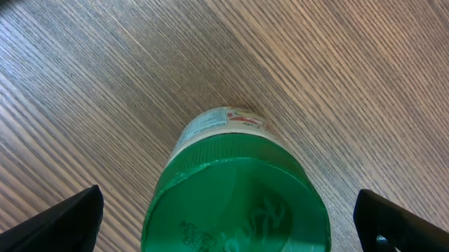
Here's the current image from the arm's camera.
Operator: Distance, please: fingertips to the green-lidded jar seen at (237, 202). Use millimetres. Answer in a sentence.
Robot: Measured from the fingertips, the green-lidded jar seen at (237, 202) is 11 millimetres away.
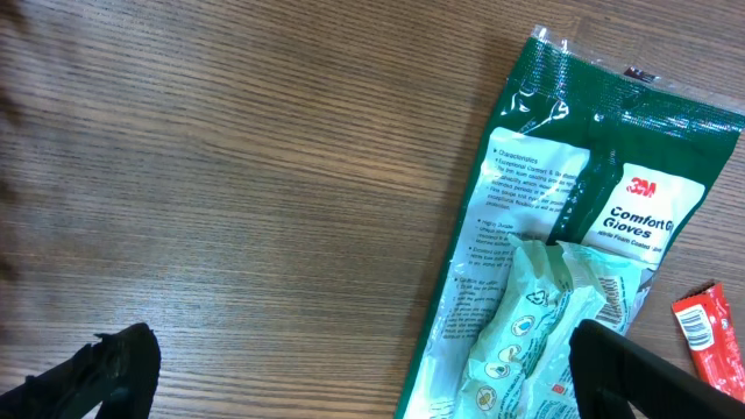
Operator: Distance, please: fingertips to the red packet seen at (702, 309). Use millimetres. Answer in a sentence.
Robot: Measured from the fingertips, the red packet seen at (702, 309) is 260 millimetres away.
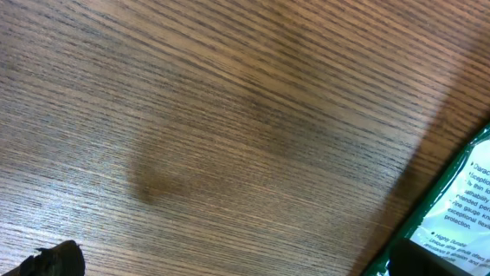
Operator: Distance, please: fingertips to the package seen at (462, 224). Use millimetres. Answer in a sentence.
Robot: Measured from the fingertips, the package seen at (462, 224) is 119 millimetres away.
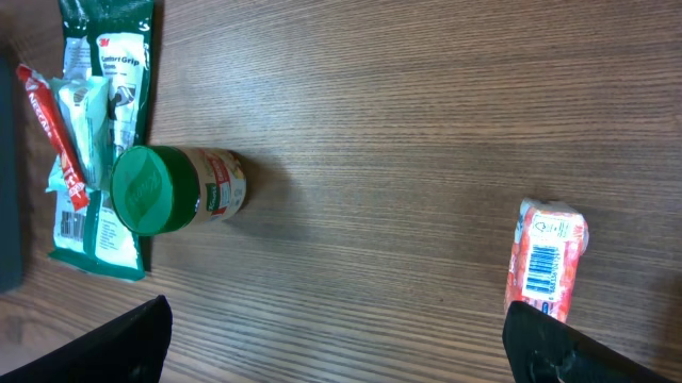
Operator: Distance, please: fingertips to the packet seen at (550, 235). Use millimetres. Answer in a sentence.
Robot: Measured from the fingertips, the packet seen at (550, 235) is 136 millimetres away.
